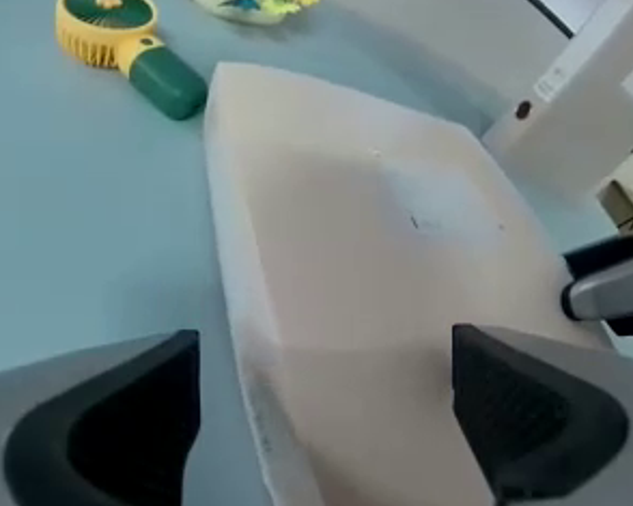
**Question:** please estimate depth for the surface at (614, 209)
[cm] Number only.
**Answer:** 120.0

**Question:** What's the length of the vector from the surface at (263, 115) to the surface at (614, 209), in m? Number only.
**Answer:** 1.789

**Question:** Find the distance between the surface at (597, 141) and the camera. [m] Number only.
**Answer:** 0.376

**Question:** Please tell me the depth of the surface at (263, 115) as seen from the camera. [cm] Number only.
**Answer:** 12.0

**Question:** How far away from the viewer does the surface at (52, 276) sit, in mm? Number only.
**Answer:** 119

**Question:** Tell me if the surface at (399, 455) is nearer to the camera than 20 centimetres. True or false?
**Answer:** true

